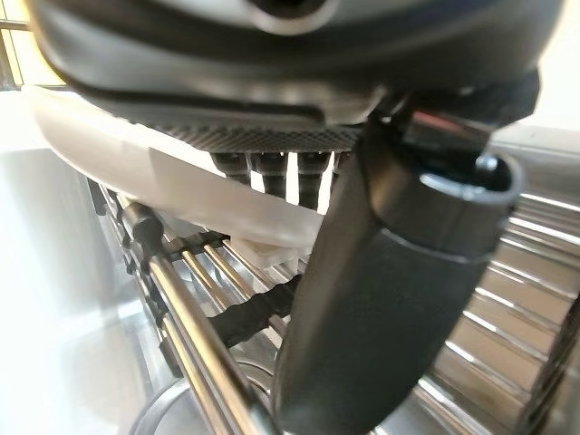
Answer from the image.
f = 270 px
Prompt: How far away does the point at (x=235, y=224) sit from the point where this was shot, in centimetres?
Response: 12.8 cm

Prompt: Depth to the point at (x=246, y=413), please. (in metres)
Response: 0.083 m

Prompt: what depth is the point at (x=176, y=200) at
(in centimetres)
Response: 12.4 cm

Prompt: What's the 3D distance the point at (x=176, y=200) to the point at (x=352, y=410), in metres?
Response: 0.105 m

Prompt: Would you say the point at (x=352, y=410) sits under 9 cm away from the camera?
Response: Yes

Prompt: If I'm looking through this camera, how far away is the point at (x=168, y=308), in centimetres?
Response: 12.7 cm

